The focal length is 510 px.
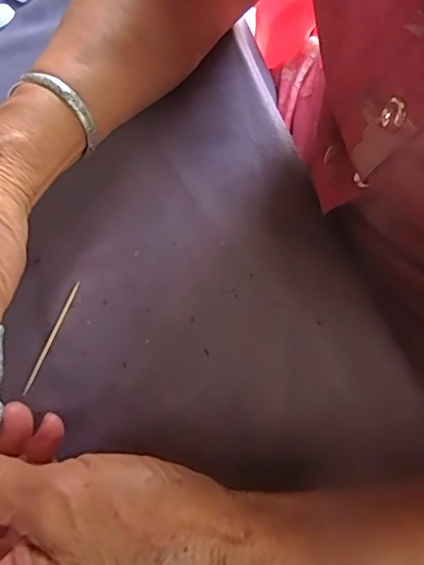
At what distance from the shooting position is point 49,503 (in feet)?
0.632

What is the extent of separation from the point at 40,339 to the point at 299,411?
0.459ft

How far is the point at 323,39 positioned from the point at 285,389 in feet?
0.574

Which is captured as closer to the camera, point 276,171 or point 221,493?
point 221,493

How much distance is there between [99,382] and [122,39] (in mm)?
188

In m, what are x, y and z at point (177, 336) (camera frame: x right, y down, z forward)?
(-0.017, 0.027, 0.283)

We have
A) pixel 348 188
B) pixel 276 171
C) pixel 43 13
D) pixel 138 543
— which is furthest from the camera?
pixel 43 13

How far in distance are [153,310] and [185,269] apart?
28 millimetres

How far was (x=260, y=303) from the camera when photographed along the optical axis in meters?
0.286

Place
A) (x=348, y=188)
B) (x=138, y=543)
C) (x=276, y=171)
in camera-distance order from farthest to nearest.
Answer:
(x=276, y=171)
(x=348, y=188)
(x=138, y=543)

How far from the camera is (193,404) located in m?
0.273

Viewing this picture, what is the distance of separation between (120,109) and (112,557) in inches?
8.68

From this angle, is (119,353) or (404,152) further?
(119,353)

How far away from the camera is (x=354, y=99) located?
0.703 ft

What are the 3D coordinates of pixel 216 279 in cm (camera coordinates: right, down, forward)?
(0.3, -0.3, 29.0)

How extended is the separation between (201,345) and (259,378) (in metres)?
0.035

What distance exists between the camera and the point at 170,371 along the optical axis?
277 millimetres

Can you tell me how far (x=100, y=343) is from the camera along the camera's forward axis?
0.939 ft

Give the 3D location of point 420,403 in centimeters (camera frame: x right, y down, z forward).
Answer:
(10.6, 6.0, 26.1)

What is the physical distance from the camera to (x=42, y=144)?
10.30 inches

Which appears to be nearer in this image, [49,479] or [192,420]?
[49,479]

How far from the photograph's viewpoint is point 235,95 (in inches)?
12.97

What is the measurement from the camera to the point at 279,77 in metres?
0.424
